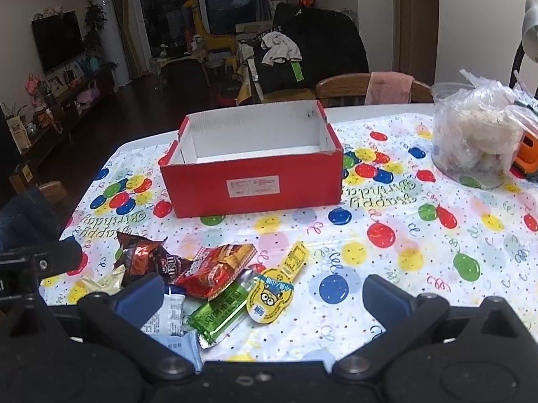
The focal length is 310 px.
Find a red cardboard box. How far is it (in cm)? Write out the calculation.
Pixel: (252, 178)
Edge pixels: (160, 166), (342, 150)
Apparent size = √((342 - 160)² + (166 - 150)²) = 183 px
Actual size ≈ 27.5 cm
Depth = focal length × actual size / apparent size = 310 × 27.5 / 183 = 46.6 cm
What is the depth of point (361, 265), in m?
0.402
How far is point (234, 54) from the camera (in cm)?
410.3
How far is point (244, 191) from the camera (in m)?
0.480
